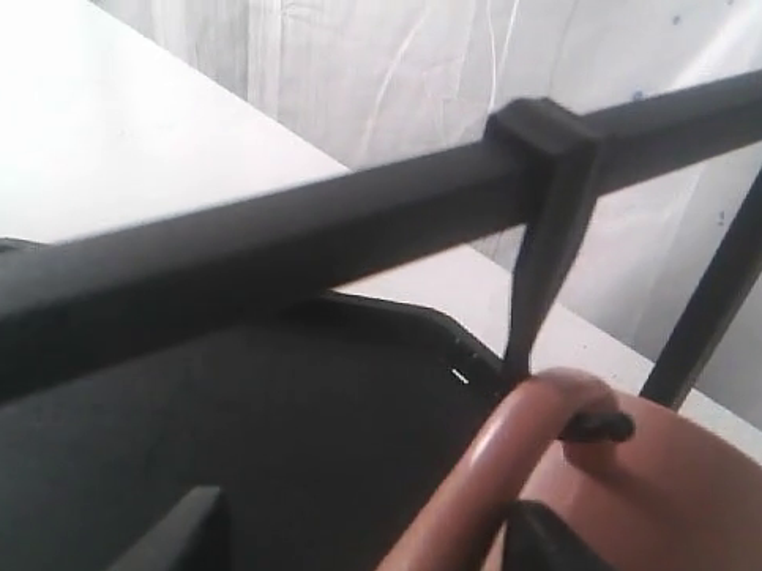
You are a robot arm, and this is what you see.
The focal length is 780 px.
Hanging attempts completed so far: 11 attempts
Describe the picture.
A close-up shows a pinkish-brown object with a curved handle at a black hook on a dark rail, with a black tray on a white surface and pale sheeting behind.

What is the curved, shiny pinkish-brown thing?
It is the handle of a pinkish-brown object that looks like a mug.

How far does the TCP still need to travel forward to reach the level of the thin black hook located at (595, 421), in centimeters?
0.9 cm

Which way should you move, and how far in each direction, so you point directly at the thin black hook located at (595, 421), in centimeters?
3.7 cm to the right, then 1.7 cm up

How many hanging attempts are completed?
11 hanging attempts have been completed.

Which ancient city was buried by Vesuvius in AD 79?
Pompeii was buried by the eruption of Vesuvius in AD 79.

